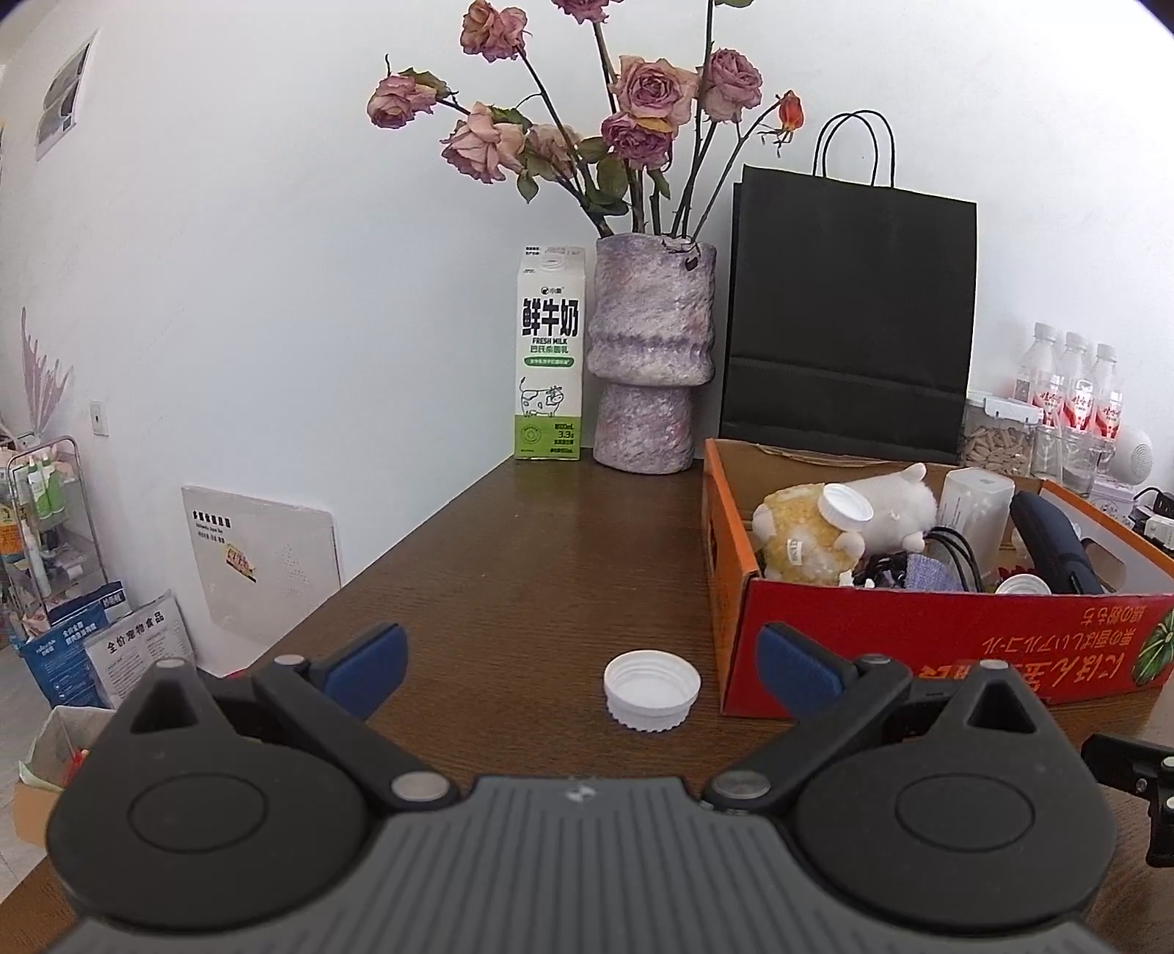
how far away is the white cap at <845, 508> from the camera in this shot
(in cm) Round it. About 25 cm from the camera.
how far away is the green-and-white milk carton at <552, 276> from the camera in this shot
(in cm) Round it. About 54 cm from the camera.
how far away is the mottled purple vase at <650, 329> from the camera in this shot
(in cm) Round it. About 50 cm from the camera.
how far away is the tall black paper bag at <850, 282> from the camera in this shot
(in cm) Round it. About 46 cm from the camera.
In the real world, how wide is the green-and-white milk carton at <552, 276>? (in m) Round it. Approximately 0.07 m.
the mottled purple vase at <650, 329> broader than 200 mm No
